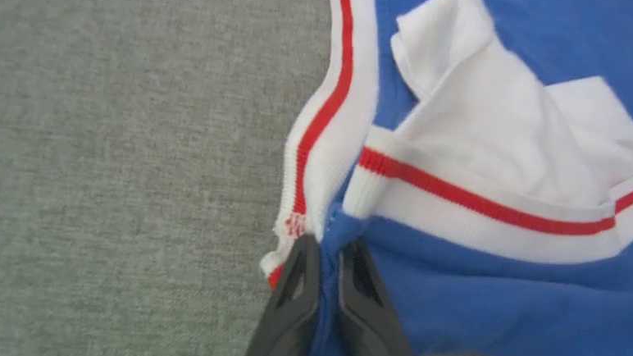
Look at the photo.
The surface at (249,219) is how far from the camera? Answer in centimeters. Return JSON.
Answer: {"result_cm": 12.9}
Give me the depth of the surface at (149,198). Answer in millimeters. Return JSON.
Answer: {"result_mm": 126}
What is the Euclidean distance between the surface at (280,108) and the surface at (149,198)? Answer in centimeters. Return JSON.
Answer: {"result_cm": 5.3}
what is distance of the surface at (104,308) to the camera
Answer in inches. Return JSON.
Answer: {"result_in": 4.5}
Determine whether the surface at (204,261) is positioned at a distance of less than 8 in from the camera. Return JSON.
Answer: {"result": true}
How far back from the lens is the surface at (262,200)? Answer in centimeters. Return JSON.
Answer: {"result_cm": 13.2}
